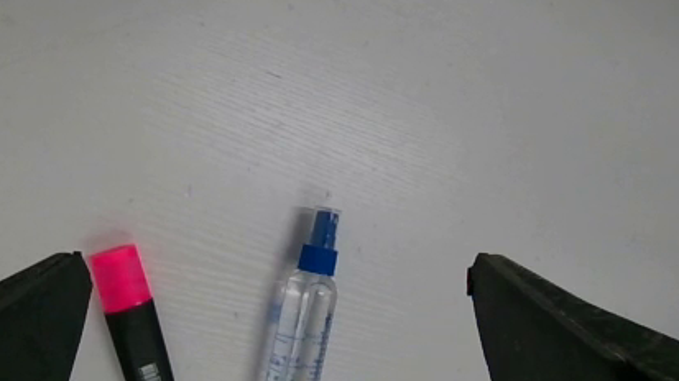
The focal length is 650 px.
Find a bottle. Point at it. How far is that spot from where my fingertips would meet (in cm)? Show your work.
Where the fingertips would meet: pixel (278, 266), depth ≈ 14.9 cm
Bottle: pixel (301, 322), depth ≈ 38.8 cm
Forward = object depth − fingertip depth = 38.8 − 14.9 = 23.9 cm
Right of the fingertips ≈ 0.4 cm
Down from the fingertips ≈ 6.0 cm
Straight-line distance = √(forward² + right² + down²) = √(23.9² + 0.4² + 6.0²) = 24.6 cm
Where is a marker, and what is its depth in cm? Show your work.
Pixel: (122, 284)
Edge pixels: (114, 344), (159, 331)
Size in the image = √((159 − 114)² + (344 − 331)²) = 47 px
Physical size ≈ 2.6 cm
Depth = focal length × physical size / size in the image = 650 × 2.6 / 47 = 36.0 cm
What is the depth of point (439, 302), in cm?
44.1
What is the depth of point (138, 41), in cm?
36.7
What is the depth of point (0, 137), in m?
0.34
